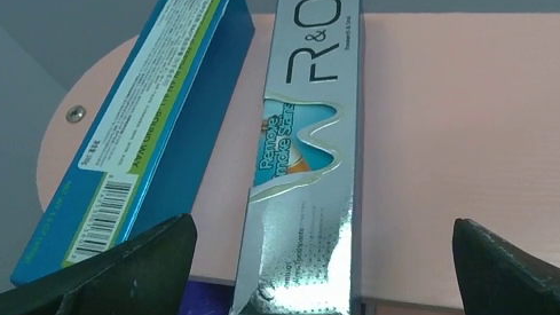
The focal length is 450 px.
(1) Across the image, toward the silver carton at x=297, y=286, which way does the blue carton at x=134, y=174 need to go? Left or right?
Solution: right
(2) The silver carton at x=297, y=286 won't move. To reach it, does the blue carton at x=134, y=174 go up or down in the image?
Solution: down
